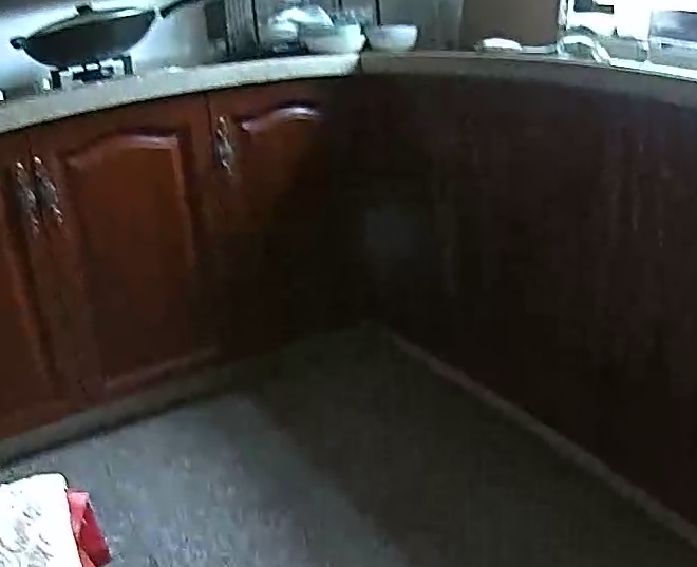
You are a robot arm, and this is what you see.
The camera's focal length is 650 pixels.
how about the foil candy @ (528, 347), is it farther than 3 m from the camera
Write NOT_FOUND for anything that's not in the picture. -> NOT_FOUND
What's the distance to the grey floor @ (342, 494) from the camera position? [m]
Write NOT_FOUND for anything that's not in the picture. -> 1.27
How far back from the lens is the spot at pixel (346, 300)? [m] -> 1.81
